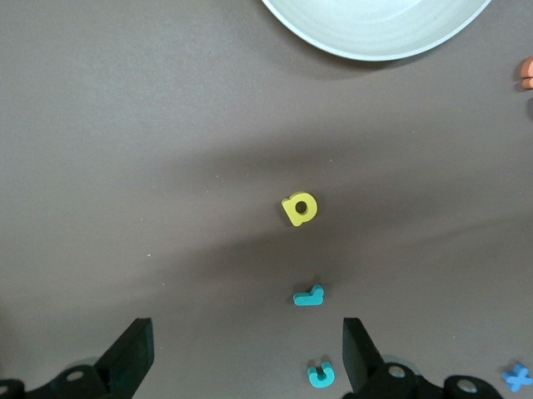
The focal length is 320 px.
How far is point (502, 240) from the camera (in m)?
0.296
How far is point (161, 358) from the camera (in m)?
0.289
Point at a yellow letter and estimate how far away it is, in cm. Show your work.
Position in the image: (298, 218)
Edges: (287, 215), (315, 199)
Span in pixels = √((315 - 287)² + (215 - 199)²) = 32 px
Actual span ≈ 2.6 cm
Distance from the camera = focal length · actual span / span in pixels = 320 · 2.6 / 32 = 26.0 cm
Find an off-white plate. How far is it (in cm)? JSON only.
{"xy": [358, 29], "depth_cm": 23.1}
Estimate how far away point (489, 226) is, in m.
0.291
